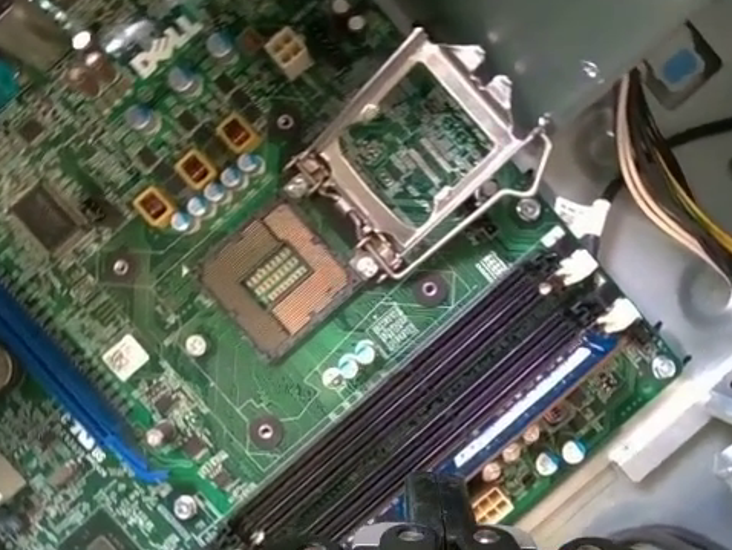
what depth is the surface at (80, 428) at -> 21.2 cm
Say the depth of the surface at (398, 509). -> 19.8 cm
How far into the scene is the surface at (265, 222), counting from the camera? -> 20.7 cm
Length of the straight line joining the surface at (265, 222) and the surface at (526, 169)? -> 9.3 cm
The surface at (45, 242) is how far from the camera? -> 21.0 cm
